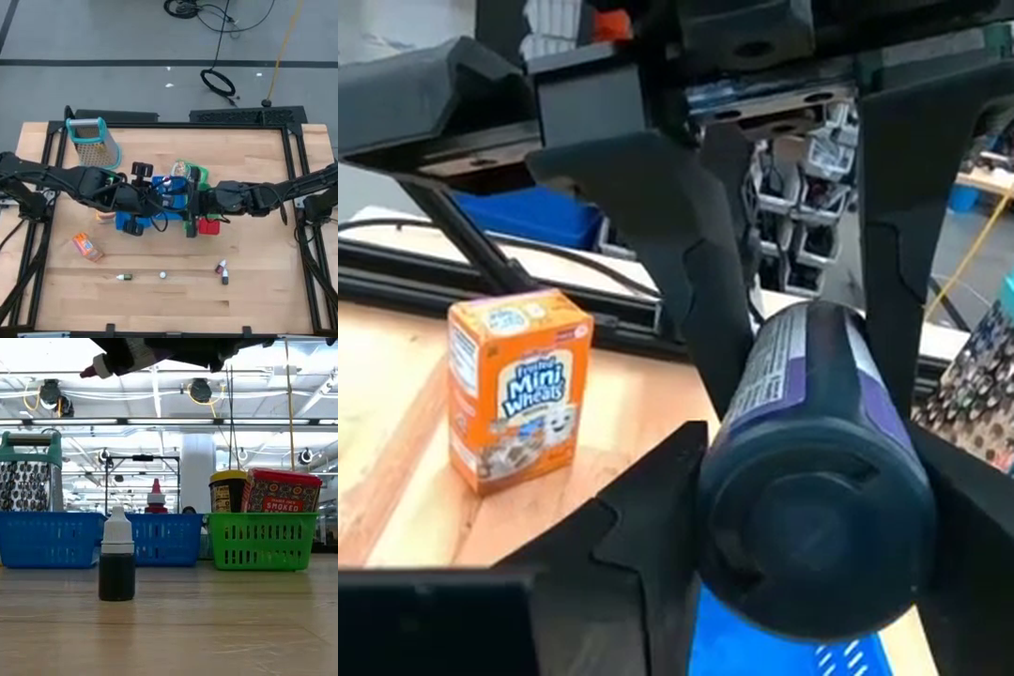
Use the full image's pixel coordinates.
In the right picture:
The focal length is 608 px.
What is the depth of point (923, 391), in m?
0.61
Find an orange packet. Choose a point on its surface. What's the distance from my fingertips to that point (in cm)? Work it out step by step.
Where the fingertips would meet: pixel (793, 444), depth ≈ 10.9 cm
Orange packet: pixel (521, 384), depth ≈ 36.1 cm
Ahead = object depth − fingertip depth = 36.1 − 10.9 = 25.2 cm
Right of the fingertips ≈ -13.8 cm
Down from the fingertips ≈ 0.7 cm
Total distance = √(ahead² + right² + down²) = √(25.2² + (-13.8)² + 0.7²) = 28.7 cm
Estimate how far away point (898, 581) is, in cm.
8.2
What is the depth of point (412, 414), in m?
0.43
